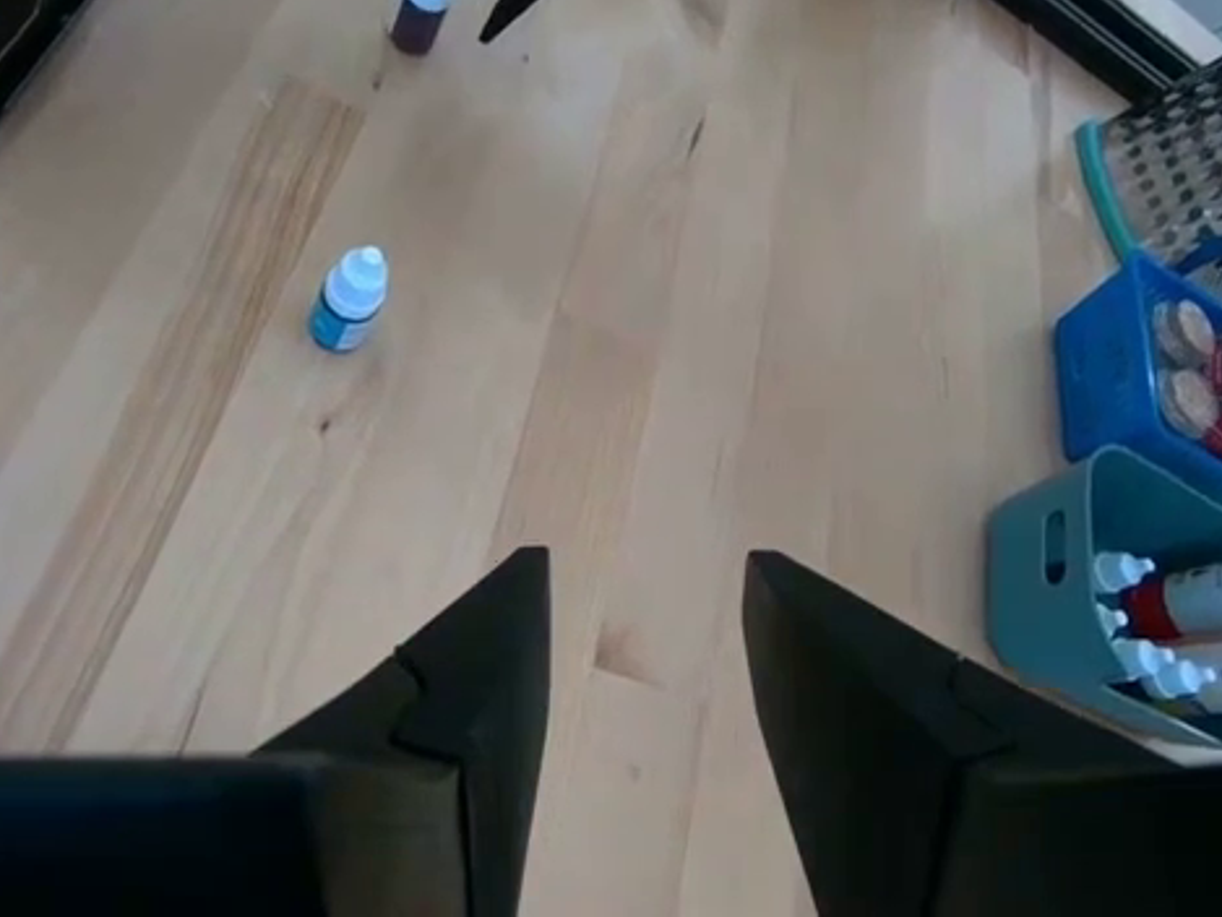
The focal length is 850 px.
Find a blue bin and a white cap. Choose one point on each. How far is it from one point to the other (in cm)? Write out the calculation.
Blue bin: at (1106, 342), depth ~ 44.3 cm
White cap: at (358, 280), depth ~ 25.4 cm
Gap across the image ~ 34.4 cm
Depth gap = 44.3 - 25.4 = 18.9 cm
Total distance = sqrt(gap across the image**2 + depth gap**2) = sqrt(34.4**2 + 18.9**2) = 39.3 cm
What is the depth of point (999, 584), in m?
0.375
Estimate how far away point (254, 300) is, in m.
0.279
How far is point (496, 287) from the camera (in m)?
0.324
